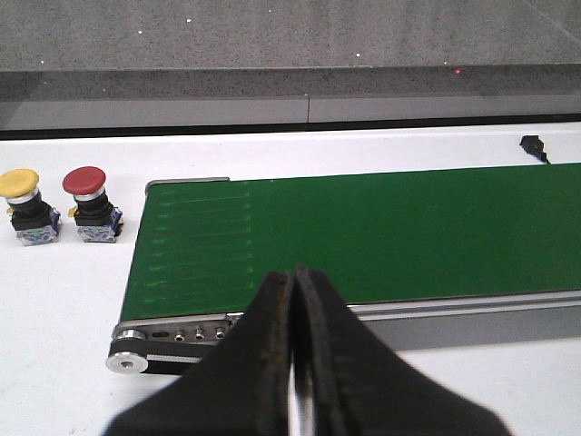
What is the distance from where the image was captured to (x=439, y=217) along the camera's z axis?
0.398 m

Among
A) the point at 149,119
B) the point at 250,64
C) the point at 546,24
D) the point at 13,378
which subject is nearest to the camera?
the point at 13,378

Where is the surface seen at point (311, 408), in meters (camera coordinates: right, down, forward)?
(0.004, 0.037, 0.080)

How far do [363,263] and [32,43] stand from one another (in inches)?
20.71

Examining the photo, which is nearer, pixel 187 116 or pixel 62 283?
pixel 62 283

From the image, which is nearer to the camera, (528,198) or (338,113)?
(528,198)

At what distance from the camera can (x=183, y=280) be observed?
345 millimetres

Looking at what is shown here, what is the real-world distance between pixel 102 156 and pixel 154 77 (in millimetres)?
122

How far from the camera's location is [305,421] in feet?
0.297

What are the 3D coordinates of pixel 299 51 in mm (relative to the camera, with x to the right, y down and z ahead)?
(10, -191, 583)

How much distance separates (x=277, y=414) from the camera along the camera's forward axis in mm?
63

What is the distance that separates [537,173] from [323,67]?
0.269 metres

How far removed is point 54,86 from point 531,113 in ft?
2.086

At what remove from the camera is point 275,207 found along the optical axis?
0.406m

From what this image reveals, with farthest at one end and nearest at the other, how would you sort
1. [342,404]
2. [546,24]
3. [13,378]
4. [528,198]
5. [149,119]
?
1. [546,24]
2. [149,119]
3. [528,198]
4. [13,378]
5. [342,404]

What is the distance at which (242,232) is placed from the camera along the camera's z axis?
0.382 meters

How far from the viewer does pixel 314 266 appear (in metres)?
0.355

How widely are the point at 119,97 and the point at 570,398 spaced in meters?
0.564

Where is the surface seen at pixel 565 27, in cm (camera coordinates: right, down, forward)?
(39.6, -24.6, 64.8)

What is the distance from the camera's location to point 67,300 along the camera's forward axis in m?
0.410

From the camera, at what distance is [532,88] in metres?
0.594

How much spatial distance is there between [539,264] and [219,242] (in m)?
0.261
